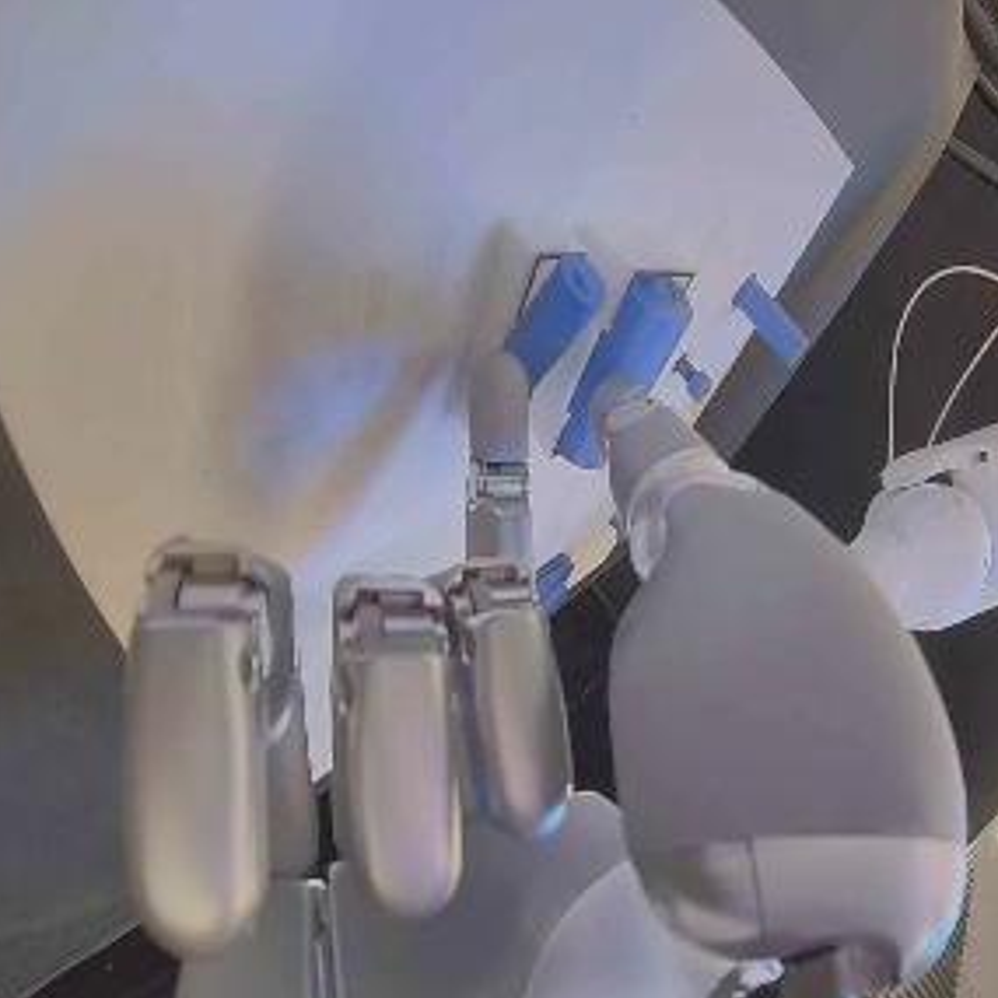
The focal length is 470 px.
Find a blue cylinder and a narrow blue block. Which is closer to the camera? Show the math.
Blue cylinder: pixel (656, 313), depth ≈ 13.8 cm
Narrow blue block: pixel (572, 295), depth ≈ 11.7 cm
Comparison: 11.7 < 13.8
Closer: narrow blue block
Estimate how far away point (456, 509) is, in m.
0.187
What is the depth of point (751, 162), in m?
0.163
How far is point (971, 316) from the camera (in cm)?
51.2
